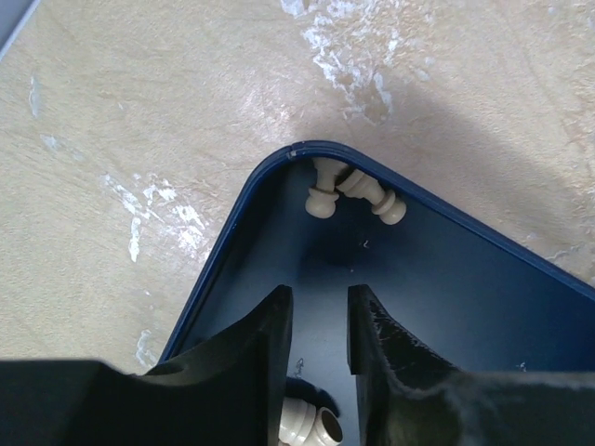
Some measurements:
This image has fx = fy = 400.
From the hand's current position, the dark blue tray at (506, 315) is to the right.
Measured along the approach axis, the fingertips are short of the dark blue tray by 0.5cm.
